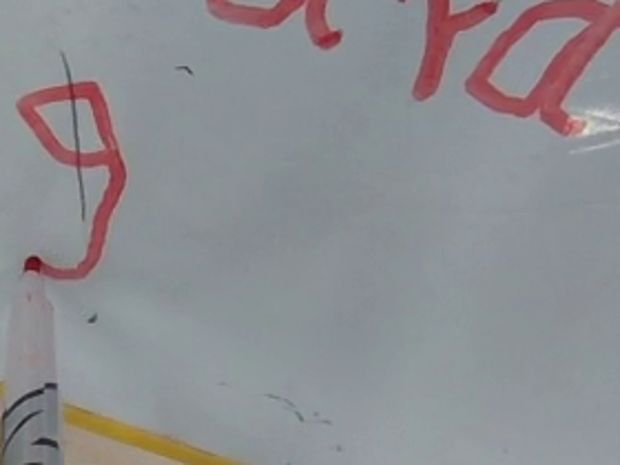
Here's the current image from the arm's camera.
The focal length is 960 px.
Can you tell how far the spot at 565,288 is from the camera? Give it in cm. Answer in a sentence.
The z-distance from the camera to the spot at 565,288 is 18.9 centimeters.
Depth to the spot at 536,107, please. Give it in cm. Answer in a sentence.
The depth of the spot at 536,107 is 16.6 centimeters.
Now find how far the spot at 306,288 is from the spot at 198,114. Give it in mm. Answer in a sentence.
In the real scene, the spot at 198,114 and the spot at 306,288 are separated by 43 millimeters, point to point.
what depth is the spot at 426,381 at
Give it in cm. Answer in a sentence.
Looking through the camera, the spot at 426,381 is about 20.3 centimeters away.
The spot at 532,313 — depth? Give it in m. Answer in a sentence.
The spot at 532,313 has a depth from the camera of 0.192 meters.
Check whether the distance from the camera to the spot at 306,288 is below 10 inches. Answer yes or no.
Yes
